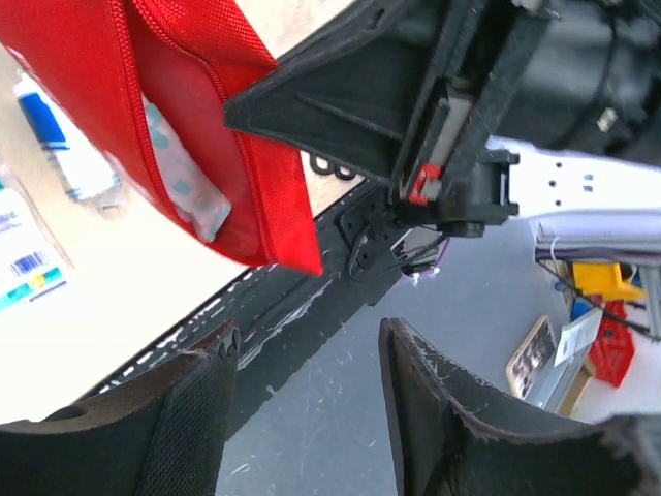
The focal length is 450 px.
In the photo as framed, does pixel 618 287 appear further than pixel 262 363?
Yes

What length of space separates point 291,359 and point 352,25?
341 mm

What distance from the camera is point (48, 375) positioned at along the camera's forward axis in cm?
31.7

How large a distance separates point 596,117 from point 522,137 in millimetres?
26

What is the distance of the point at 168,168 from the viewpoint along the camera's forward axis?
0.224 metres

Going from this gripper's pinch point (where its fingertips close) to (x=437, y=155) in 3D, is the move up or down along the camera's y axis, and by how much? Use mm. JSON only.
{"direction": "up", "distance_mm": 61}

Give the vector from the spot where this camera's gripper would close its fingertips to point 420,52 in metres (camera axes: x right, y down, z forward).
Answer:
(0.036, -0.096, 0.010)

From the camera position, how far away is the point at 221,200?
244 mm

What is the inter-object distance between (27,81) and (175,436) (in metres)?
0.299

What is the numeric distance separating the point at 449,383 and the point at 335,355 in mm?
396

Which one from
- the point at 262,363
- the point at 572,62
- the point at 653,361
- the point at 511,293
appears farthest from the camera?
the point at 653,361

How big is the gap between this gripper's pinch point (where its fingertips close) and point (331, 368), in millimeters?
338

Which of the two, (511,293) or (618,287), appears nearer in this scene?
(511,293)

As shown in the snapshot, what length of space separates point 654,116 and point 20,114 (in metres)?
0.362

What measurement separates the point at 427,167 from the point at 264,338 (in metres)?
0.293

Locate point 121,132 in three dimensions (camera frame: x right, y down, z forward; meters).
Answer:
(-0.084, -0.046, 0.180)

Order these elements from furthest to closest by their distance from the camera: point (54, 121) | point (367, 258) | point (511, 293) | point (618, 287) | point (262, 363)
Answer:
point (618, 287), point (511, 293), point (367, 258), point (262, 363), point (54, 121)

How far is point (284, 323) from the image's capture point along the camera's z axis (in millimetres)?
435

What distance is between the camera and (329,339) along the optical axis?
1.537ft

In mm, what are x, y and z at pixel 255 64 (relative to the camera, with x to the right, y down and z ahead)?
(-29, -72, 174)

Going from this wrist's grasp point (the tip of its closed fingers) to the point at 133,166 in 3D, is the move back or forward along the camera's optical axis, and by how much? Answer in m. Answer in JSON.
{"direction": "forward", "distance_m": 0.044}

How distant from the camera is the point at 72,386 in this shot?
1.072ft

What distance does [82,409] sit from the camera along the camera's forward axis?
0.077 metres

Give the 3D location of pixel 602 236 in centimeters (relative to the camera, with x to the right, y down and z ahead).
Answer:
(43.4, -1.9, 69.3)

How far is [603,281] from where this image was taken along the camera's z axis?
0.772m

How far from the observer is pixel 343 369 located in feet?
1.581

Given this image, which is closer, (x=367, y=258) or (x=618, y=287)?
(x=367, y=258)
